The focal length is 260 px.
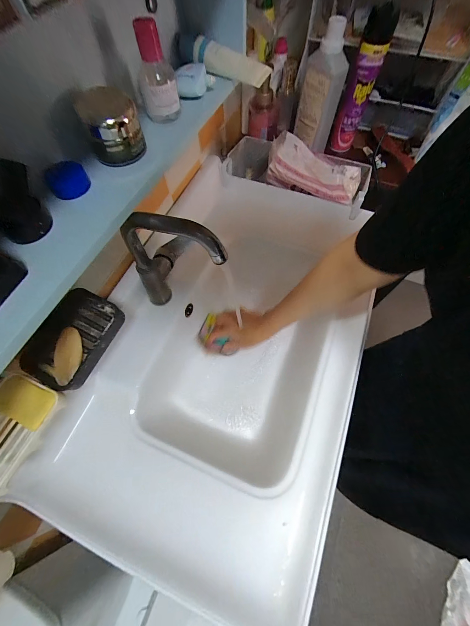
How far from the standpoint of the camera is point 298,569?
36.2 centimetres

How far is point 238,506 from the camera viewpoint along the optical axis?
1.361ft

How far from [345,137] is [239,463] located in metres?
0.885

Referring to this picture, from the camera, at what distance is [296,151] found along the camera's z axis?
637 millimetres

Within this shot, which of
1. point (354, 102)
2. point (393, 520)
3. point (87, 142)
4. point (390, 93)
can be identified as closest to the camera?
point (87, 142)

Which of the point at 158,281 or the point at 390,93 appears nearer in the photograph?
the point at 158,281

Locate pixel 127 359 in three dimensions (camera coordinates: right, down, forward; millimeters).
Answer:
(-228, 98, 538)

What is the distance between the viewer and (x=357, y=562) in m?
0.988

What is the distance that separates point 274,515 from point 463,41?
1161 mm

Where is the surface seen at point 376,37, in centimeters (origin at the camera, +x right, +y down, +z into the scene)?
(30.8, -60.2, 55.6)

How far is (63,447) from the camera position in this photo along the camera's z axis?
1.431ft

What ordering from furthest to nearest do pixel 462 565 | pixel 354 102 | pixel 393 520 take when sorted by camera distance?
pixel 354 102, pixel 393 520, pixel 462 565

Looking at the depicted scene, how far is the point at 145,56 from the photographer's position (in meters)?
0.324

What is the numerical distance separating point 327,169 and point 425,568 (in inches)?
55.72

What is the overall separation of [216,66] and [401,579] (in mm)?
1613

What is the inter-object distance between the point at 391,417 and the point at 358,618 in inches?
39.33

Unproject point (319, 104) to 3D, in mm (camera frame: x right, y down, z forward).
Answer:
(210, -521, 638)

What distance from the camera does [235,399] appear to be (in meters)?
0.600

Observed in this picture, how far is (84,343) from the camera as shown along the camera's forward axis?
0.390m

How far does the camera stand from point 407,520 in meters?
0.520

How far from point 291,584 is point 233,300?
553 millimetres

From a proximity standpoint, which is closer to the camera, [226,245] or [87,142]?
[87,142]

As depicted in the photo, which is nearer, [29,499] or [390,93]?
[29,499]
